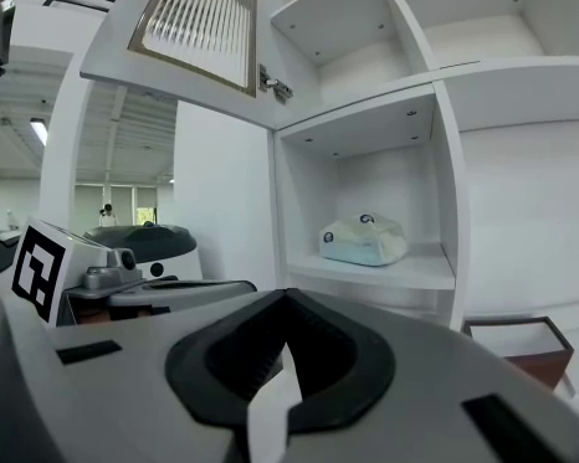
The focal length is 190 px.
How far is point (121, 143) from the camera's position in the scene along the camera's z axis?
8.223 feet

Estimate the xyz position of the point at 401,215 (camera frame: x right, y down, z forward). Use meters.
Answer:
(0.277, -0.033, 0.423)

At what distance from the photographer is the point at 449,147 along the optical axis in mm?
171

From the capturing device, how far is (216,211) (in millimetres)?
938

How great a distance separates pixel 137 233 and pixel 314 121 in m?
0.75

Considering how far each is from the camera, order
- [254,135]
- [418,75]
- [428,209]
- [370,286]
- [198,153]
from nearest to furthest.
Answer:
[418,75] → [428,209] → [370,286] → [254,135] → [198,153]

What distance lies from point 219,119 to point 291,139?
30.43 inches

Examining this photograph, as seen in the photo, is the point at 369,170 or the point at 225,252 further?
the point at 225,252

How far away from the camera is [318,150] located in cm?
40.1

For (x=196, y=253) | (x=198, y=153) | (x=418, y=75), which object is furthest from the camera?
(x=198, y=153)

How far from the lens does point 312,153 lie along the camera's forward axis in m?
0.41

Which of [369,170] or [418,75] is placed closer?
[418,75]

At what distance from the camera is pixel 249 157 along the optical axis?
73.2 centimetres

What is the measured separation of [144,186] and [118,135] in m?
3.15

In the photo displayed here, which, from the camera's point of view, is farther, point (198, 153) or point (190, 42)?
point (198, 153)

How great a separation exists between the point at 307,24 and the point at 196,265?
3.276 ft

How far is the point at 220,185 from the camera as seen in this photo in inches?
35.16

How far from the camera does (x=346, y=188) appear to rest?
19.69 inches

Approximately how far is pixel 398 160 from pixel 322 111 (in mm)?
263

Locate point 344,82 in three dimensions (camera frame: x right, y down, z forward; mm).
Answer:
(169, -435, 436)

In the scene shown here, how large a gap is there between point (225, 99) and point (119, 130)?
141.01 inches

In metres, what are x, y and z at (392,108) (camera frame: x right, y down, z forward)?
(0.149, -0.169, 0.212)

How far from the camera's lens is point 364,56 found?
1.244 ft
